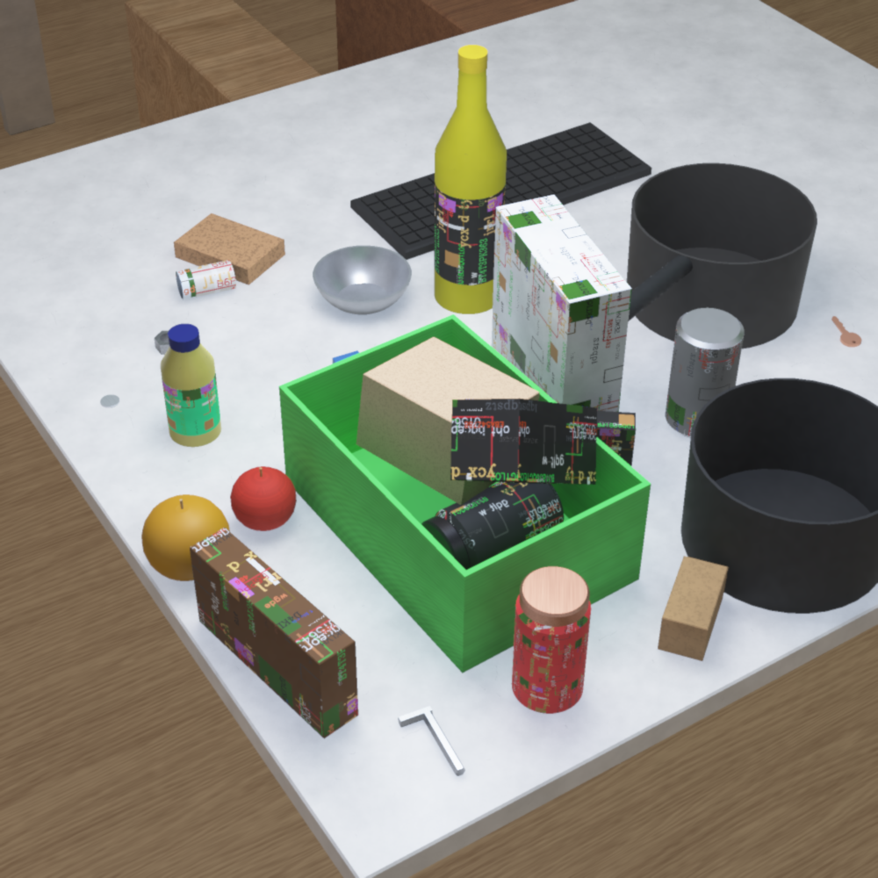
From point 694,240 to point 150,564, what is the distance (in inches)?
30.72

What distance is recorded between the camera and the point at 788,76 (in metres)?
2.209

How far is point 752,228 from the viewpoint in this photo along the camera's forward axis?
1.852 m

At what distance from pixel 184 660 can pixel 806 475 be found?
1.146 metres

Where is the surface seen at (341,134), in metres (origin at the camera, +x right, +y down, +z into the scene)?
(-0.126, -0.394, 2.085)

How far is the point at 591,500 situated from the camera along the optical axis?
1.494m

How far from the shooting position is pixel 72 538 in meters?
2.604

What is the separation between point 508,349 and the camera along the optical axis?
5.409 feet

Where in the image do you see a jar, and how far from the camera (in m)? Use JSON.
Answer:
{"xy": [550, 639], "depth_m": 1.298}

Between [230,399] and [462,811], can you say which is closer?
[462,811]

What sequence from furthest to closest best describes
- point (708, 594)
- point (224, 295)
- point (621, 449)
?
point (224, 295), point (621, 449), point (708, 594)

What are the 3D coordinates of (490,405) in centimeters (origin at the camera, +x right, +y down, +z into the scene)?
(4.3, -2.8, 134.5)

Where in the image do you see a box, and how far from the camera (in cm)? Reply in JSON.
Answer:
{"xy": [230, 246], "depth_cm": 185.1}

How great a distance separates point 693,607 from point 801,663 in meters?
0.123

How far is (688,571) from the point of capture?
1.436 meters

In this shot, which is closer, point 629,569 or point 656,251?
point 629,569

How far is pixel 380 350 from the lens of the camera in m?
1.552

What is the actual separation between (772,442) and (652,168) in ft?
1.878

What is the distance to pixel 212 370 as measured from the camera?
5.182ft
